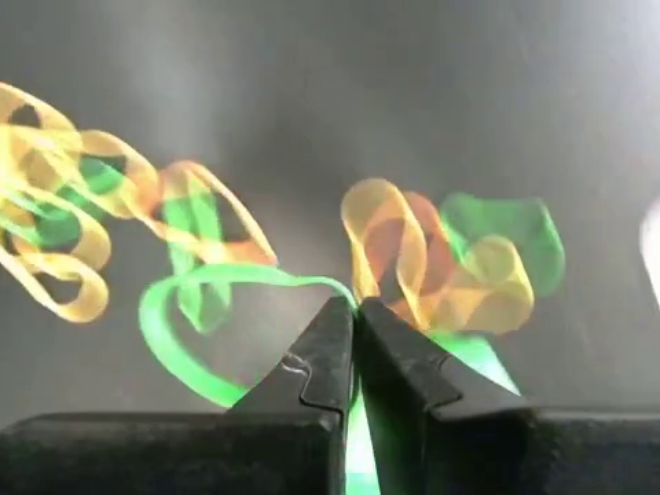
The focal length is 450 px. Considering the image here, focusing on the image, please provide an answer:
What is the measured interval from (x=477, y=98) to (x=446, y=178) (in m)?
0.046

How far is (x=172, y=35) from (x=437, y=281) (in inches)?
7.64

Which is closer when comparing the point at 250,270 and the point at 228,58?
the point at 228,58

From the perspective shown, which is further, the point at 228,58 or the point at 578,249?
the point at 578,249

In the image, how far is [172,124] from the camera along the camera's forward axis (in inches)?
9.00

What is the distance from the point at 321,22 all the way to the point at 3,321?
234 millimetres

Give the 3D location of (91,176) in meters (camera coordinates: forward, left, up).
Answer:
(0.228, 0.124, 0.037)

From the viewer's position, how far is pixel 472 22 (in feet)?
0.773

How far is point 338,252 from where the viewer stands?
25.3 cm

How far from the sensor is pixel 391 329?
8.5 cm

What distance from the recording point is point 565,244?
0.267 m

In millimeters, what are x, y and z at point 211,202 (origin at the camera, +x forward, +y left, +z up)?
(238, 64, 24)

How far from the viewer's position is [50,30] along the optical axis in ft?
0.698

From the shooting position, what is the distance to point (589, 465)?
0.119 feet

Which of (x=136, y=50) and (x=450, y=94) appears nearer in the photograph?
(x=136, y=50)

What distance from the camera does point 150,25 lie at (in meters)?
0.218

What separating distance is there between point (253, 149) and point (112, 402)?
0.167 m
